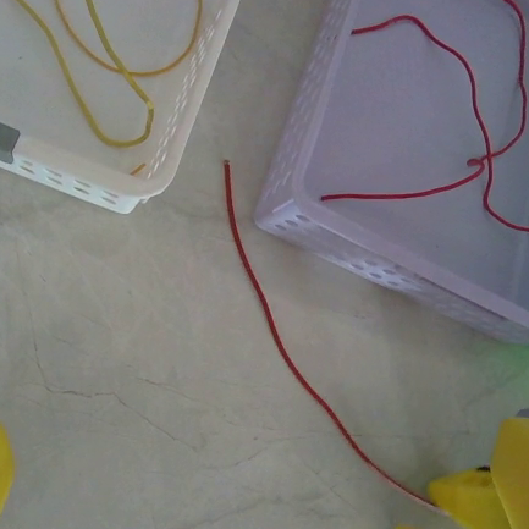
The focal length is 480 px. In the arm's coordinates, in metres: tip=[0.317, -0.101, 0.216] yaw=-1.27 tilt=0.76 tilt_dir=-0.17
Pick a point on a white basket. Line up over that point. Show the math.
White basket: pixel (147, 6)
Going straight down, the gripper lands at: (110, 392)
Offset right in the image ≈ 0.008 m
Offset up in the image ≈ 0.243 m
Image right, in the arm's axes = (cos(yaw), sin(yaw)) = (cos(-1.27), sin(-1.27)) = (0.296, -0.955)
Image up, in the arm's axes = (-sin(yaw), cos(yaw)) = (0.955, 0.296)
Move = offset right × image right + offset up × image up = 0.008 × (0.296, -0.955) + 0.243 × (0.955, 0.296) = (0.234, 0.064) m
New position = tip + move = (0.317, -0.101) + (0.234, 0.064) = (0.551, -0.037) m
Distance to move = √(0.234² + 0.064²) = 0.243 m
Lined up before moving (within 0.02 m)? 0.243 ≥ 0.02, so no
